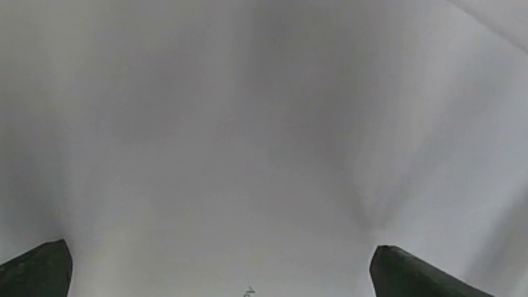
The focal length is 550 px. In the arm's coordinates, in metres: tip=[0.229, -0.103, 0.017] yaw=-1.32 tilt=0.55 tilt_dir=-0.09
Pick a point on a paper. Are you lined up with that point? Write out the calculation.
Paper: pixel (181, 81)
Going straight down, the gripper lands at: (211, 244)
Gap right in the picture ~ -0.008 m
Gap up in the picture ~ 0.048 m
Picture right, in the arm's axes = (cos(yaw), sin(yaw)) = (cos(-1.32), sin(-1.32)) = (0.248, -0.969)
Picture up, in the arm's axes = (-sin(yaw), cos(yaw)) = (0.969, 0.248)
Move = gap right * picture right + gap up * picture up = -0.008 * (0.248, -0.969) + 0.048 * (0.969, 0.248) = (0.045, 0.020) m
Target = tip + move = (0.229, -0.103) + (0.045, 0.020) = (0.274, -0.083) m
Distance to move = sqrt(0.045**2 + 0.020**2) = 0.049 m
Lined up (within 0.02 m)? 0.049 >= 0.02, so no
